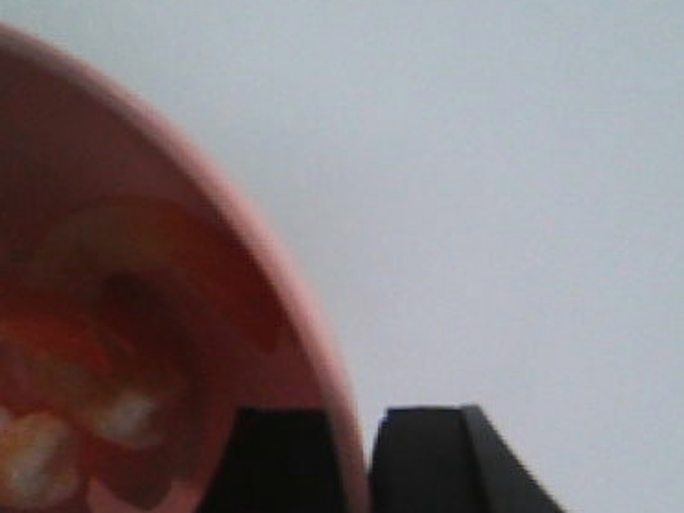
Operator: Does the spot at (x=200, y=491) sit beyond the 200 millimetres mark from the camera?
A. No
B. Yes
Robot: A
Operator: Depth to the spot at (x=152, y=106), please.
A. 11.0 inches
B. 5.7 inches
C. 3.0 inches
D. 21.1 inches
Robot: A
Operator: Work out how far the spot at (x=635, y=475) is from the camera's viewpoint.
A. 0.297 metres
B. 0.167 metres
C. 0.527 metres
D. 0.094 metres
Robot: A
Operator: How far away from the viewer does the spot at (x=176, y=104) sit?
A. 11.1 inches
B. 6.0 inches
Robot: A
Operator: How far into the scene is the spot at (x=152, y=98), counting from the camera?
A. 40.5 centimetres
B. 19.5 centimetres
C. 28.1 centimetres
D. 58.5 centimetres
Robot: C
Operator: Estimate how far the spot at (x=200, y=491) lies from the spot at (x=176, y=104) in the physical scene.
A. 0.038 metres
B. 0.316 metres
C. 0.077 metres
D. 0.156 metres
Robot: D
